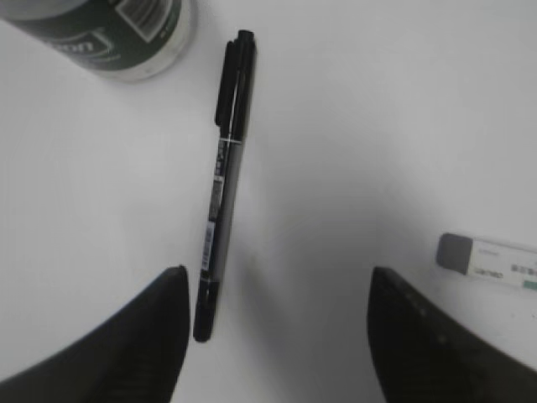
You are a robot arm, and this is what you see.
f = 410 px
Query: What left-right and up-down translation of the end effector aligns it with the pen at <222, 180>, leaving depth alone (millimetres)? Number only. Positive means left and down.
Result: (23, -13)
Query: What is the projected distance from the fingertips to the pen at <222, 180> along the approach direction (millimetres)? Number only.
Result: 72
